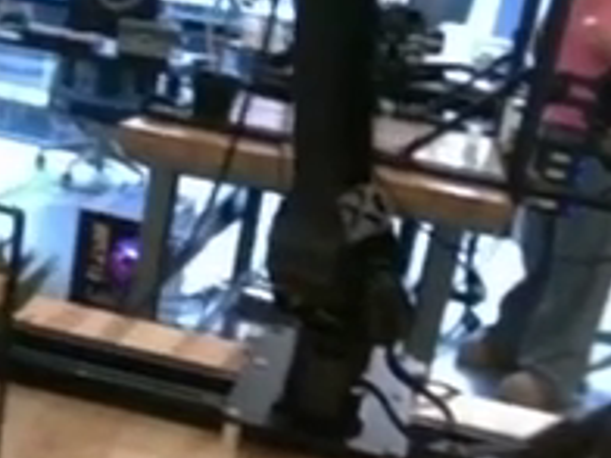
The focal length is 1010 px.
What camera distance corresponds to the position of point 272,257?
26.75 inches

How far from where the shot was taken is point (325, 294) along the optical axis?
26.17 inches

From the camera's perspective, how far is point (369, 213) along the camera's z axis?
0.658m

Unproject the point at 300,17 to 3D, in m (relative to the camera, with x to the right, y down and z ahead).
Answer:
(-0.006, -0.124, 0.609)

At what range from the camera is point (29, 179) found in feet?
14.474

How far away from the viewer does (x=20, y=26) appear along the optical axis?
165.83 inches

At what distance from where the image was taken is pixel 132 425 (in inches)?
26.75

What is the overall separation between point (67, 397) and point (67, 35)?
11.850 ft

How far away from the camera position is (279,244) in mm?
673

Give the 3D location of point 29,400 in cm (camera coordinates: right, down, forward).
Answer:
(-19.5, 12.1, 68.7)

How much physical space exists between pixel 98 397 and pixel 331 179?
23.1 cm

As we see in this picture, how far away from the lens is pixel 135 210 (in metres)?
2.671

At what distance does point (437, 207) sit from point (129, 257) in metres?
0.944

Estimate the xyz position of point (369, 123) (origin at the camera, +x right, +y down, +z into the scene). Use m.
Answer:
(0.036, -0.064, 0.640)

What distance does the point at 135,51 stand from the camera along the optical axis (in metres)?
3.965
